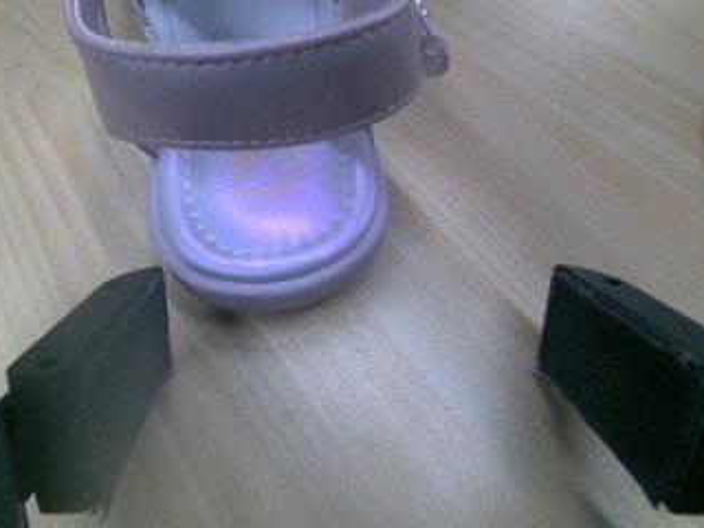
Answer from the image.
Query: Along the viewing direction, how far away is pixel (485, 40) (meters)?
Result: 0.158m
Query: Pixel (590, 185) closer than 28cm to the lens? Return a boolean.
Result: True
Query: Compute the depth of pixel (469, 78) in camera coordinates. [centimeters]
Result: 14.9cm
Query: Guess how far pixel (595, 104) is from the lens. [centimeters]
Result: 14.5cm
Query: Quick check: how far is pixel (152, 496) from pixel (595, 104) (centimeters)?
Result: 15.3cm
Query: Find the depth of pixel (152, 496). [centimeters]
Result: 8.8cm
